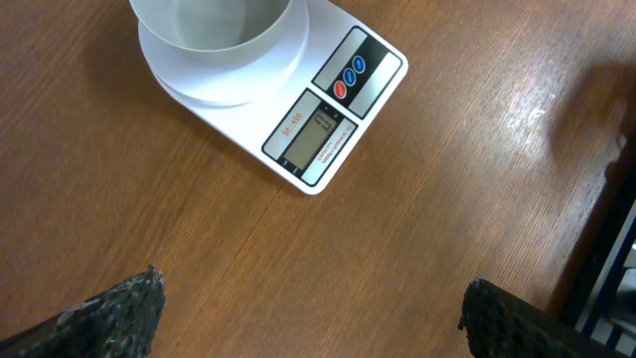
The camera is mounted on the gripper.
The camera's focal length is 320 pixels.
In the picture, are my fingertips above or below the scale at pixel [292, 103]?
below
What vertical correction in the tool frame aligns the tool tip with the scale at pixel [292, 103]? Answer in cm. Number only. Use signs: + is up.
0.8
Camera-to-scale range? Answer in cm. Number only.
27.7
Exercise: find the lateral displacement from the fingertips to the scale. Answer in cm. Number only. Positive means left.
2.2
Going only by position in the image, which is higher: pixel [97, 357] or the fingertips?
the fingertips
